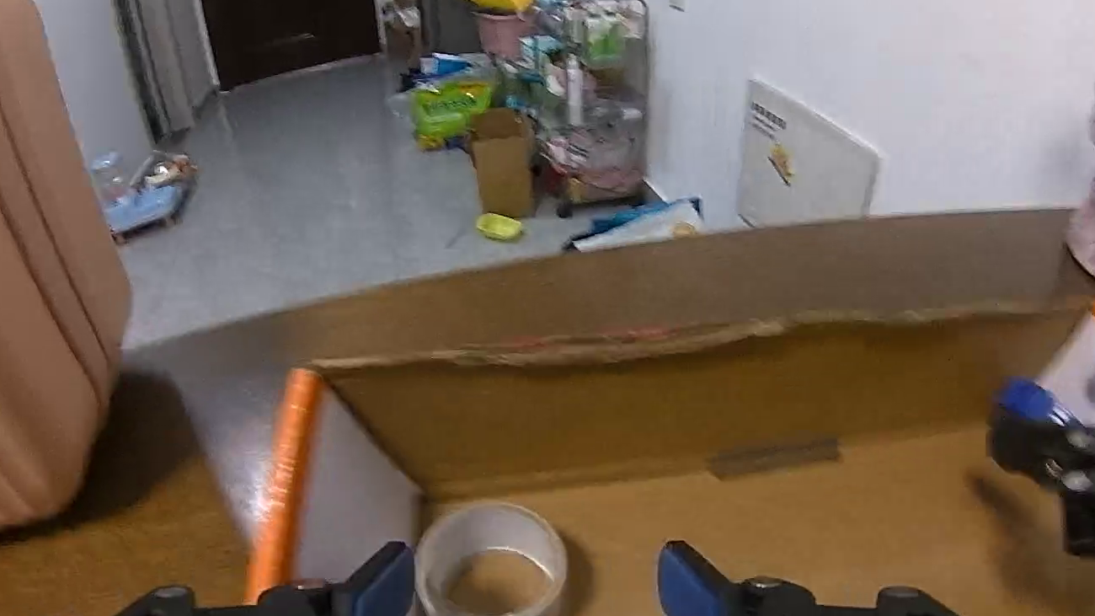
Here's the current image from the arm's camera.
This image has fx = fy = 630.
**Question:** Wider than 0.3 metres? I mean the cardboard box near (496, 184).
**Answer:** no

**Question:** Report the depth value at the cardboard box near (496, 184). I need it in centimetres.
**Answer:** Its depth is about 175.8 centimetres.

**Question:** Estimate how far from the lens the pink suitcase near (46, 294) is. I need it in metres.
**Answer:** 0.188 metres, roughly.

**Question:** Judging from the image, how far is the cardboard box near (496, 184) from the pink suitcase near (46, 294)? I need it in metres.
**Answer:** I get 1.677 metres.

